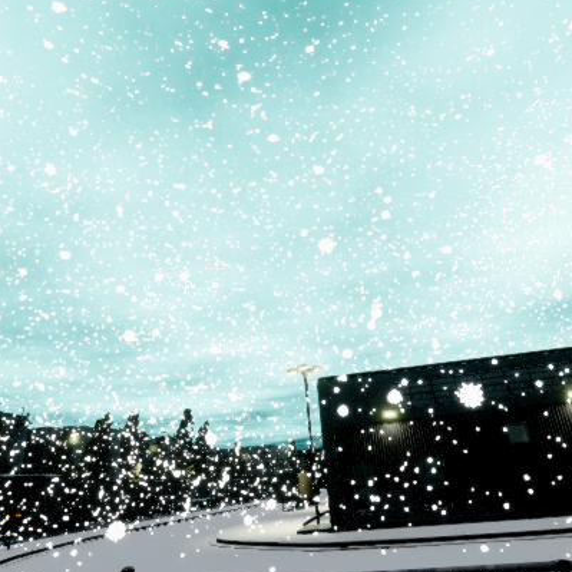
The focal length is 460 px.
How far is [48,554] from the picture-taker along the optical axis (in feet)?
94.9

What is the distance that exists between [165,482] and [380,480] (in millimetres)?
46120

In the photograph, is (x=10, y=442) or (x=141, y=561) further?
(x=10, y=442)

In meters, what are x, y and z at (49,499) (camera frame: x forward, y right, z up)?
(40.98, -20.70, -18.91)

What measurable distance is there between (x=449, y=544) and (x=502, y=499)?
606 centimetres

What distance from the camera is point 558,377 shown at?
24.0 m

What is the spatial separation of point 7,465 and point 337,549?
53924 millimetres

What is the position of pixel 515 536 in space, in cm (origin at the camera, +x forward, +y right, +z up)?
(1794, 910, -997)

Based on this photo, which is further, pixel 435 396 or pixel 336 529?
pixel 435 396

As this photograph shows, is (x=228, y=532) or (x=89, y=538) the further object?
(x=89, y=538)

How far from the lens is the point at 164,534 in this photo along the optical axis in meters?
35.1

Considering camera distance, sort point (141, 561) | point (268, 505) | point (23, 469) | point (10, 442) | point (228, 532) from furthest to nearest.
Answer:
point (23, 469)
point (10, 442)
point (228, 532)
point (141, 561)
point (268, 505)

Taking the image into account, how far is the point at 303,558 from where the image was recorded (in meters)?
17.9

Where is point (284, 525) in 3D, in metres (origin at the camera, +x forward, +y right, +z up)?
(30.27, -0.02, -15.85)

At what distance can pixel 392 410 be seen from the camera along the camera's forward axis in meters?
25.1

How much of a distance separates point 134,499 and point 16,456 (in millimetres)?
17805

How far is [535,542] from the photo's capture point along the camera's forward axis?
16781 mm

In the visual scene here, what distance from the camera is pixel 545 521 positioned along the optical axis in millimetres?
20473

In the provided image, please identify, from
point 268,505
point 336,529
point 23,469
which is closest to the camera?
point 268,505

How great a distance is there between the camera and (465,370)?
82.1 ft

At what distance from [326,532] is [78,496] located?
3139 cm

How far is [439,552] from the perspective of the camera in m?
16.5

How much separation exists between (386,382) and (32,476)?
1260 inches
